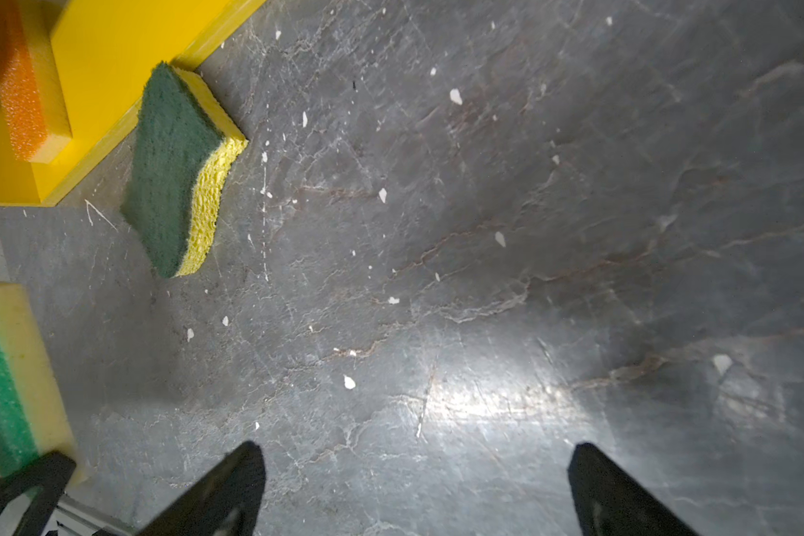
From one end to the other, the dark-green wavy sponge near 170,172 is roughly 11.6cm.
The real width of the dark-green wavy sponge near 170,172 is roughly 6.5cm.
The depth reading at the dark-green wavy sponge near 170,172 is 19.7cm.
